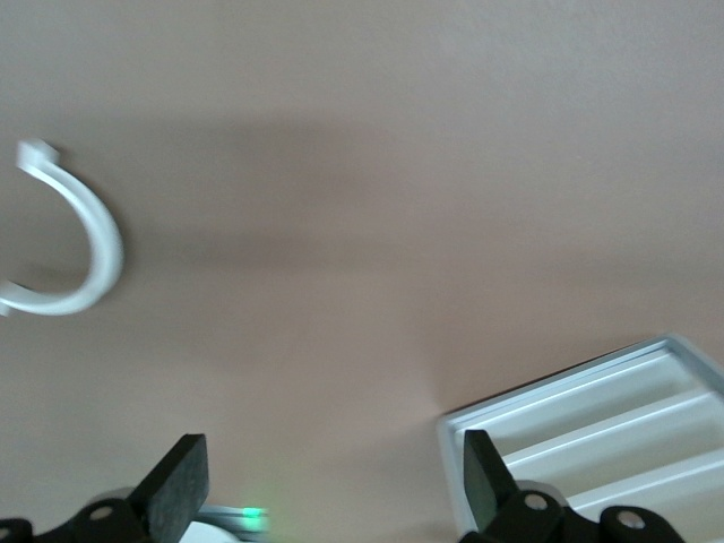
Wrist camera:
Which way and how far, horizontally and vertically, to line the fingers up with the white curved clip @ <36, 155> in centimetres? Round it. Use a full sentence. Answer: The end effector points straight at the white curved clip @ <36, 155> after shifting 30 cm to the left and 15 cm up.
How far is the white curved clip @ <36, 155> beyond where the jaws currently end, along the gripper axis in centimetres? Round it. Use a full sentence. Answer: The approach-axis offset between the TCP and the white curved clip @ <36, 155> is 25 cm.
